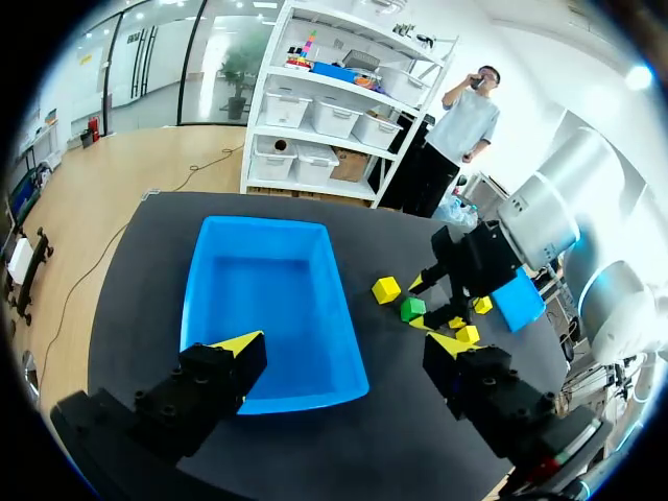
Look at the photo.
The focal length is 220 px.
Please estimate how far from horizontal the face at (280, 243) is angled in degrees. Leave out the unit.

86

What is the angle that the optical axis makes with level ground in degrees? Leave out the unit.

43

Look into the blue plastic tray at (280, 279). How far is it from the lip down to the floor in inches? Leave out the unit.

2.7

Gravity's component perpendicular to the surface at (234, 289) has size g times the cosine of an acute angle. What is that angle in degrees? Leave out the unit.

0

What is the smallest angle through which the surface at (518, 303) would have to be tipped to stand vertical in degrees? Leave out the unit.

5

